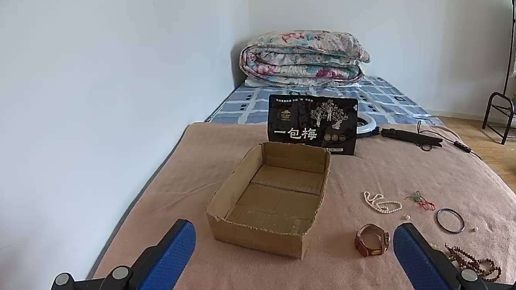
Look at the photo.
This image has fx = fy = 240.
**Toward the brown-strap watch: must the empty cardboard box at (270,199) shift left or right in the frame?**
right

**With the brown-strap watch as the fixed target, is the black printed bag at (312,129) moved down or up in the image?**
down

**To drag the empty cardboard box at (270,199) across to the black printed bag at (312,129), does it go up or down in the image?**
up

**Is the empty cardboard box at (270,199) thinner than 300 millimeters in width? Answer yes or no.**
yes

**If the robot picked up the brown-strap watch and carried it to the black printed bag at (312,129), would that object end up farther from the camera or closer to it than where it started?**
farther

